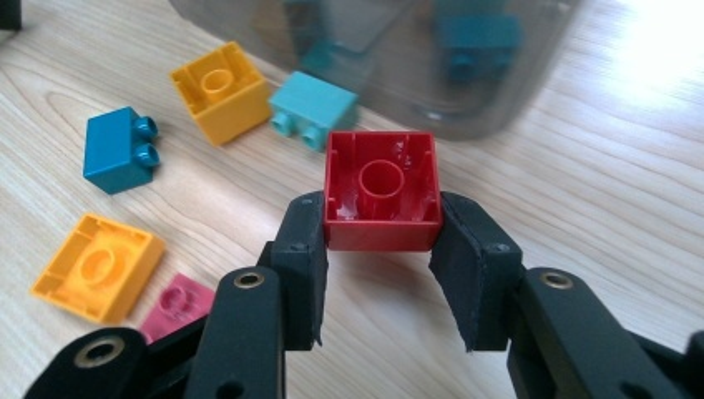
Of pixel <488, 190> and pixel <226, 65>, the one with the larger depth is pixel <226, 65>.
Judging by eye, pixel <266, 155> is 0.152 m from the camera.
The range from the camera to pixel <48, 280> is 0.123 m.
Between pixel <136, 42> and pixel <668, 60>, the one lying at greater depth is pixel <136, 42>.
Pixel <176, 366> is at a depth of 0.061 m.
In the real scene, pixel <668, 60> and pixel <136, 42> are separated by 0.259 m, point to point.
